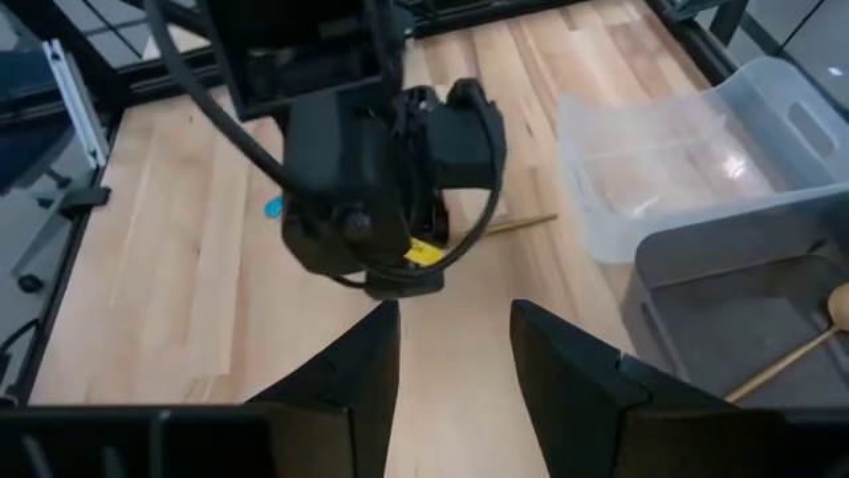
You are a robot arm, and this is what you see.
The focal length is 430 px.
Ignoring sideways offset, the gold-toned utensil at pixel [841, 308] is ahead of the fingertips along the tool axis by 0.18 metres.
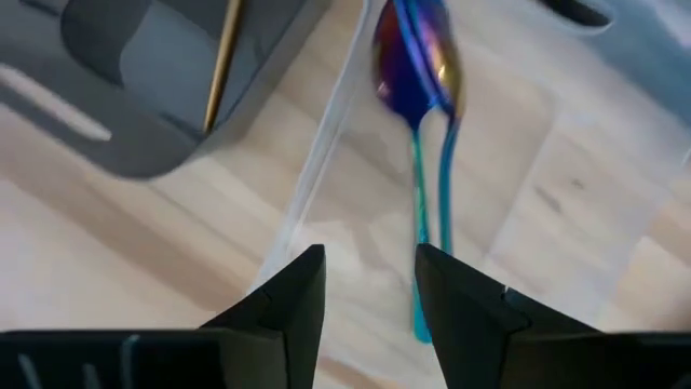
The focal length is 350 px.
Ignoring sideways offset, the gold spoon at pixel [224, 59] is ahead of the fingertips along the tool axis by 0.13 metres.
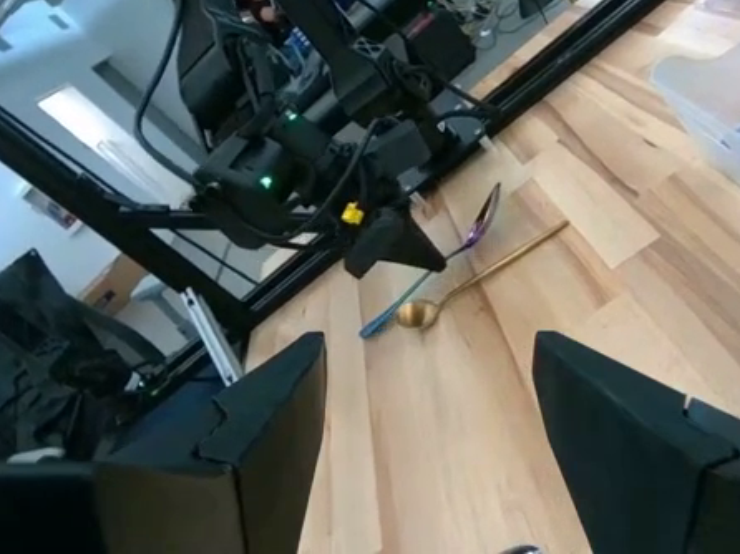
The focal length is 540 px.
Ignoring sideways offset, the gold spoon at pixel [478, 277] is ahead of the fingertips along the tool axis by 0.36 metres.
